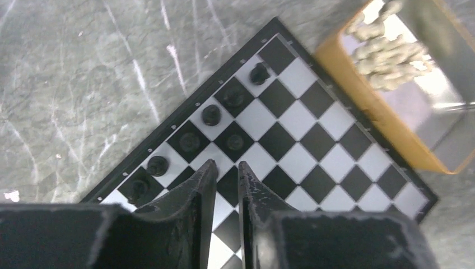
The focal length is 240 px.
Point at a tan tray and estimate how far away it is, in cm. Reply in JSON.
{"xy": [421, 114], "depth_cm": 29.4}
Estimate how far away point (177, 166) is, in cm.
23.5
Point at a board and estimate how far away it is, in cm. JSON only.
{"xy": [312, 147], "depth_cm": 25.6}
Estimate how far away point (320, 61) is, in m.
0.27
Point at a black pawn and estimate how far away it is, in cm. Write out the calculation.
Location: (259, 75)
Endpoints: (251, 82), (266, 67)
Apparent span = sqrt((266 - 251)**2 + (82 - 67)**2) = 21 px
Real span ~ 2.1 cm
Distance = focal length * real span / apparent span = 240 * 2.1 / 21 = 24.0 cm
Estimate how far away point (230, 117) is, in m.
0.24
